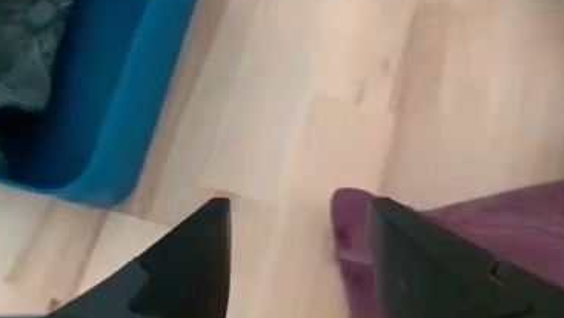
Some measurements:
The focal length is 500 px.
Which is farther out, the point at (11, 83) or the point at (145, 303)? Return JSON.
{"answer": "point at (11, 83)"}

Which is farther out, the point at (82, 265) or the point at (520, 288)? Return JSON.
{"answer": "point at (82, 265)"}

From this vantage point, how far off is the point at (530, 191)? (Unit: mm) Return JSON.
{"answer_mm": 259}

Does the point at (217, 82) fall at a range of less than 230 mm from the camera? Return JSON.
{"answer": false}

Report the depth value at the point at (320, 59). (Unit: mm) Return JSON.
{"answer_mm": 293}

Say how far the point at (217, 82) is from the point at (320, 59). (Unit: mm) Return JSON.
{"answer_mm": 62}

